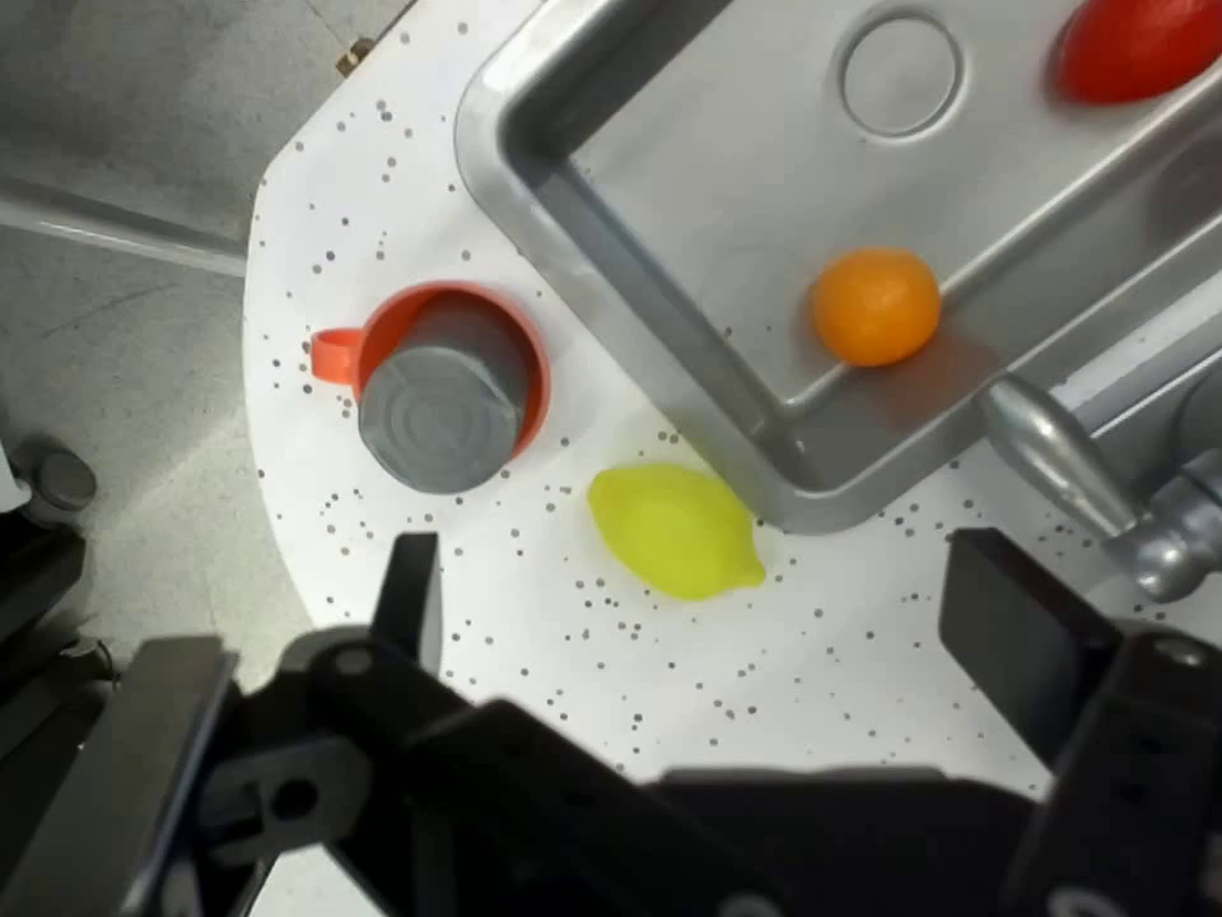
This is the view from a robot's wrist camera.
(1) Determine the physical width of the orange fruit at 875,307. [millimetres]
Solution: 42 mm
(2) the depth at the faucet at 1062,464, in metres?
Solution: 0.249 m
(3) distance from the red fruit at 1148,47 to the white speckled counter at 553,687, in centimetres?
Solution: 27.7 cm
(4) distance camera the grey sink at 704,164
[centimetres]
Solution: 33.3 cm
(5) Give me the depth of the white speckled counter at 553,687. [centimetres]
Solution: 34.6 cm
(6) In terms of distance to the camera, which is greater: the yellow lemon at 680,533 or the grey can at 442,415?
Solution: The yellow lemon
